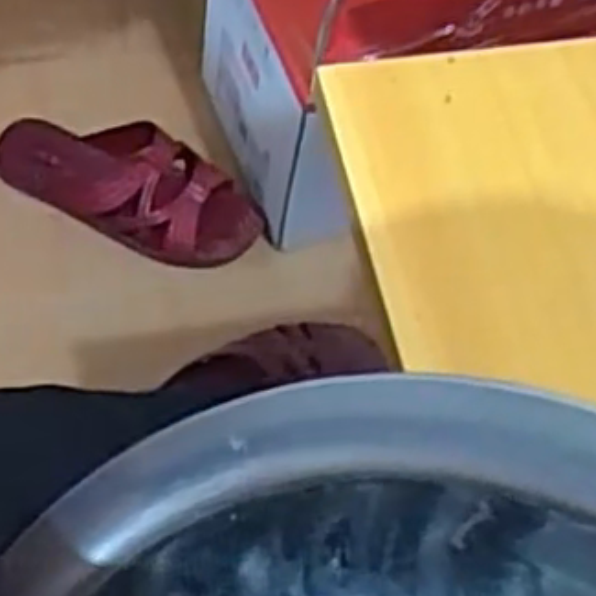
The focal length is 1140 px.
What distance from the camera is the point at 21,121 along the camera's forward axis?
3.214ft

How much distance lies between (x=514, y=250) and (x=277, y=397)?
0.515ft

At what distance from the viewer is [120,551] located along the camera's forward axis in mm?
298

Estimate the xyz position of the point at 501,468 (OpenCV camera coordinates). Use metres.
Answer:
(0.045, 0.037, 0.255)

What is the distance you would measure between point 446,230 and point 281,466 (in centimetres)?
15.1

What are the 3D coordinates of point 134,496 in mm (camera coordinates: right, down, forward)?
(-42, 51, 296)

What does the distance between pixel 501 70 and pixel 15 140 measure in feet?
2.057

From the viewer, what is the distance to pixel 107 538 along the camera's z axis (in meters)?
0.298

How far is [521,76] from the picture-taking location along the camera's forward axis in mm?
439

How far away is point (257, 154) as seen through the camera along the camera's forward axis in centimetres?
94.1

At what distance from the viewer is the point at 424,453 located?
0.872 feet

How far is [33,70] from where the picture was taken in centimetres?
102.4

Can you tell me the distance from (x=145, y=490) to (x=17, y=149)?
731mm

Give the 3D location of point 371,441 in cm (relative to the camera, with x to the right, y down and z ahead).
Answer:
(1.7, 3.3, 27.2)

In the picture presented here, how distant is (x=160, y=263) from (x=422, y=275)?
0.564 metres

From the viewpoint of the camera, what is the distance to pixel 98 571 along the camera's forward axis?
0.301m

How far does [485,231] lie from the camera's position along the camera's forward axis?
408 millimetres
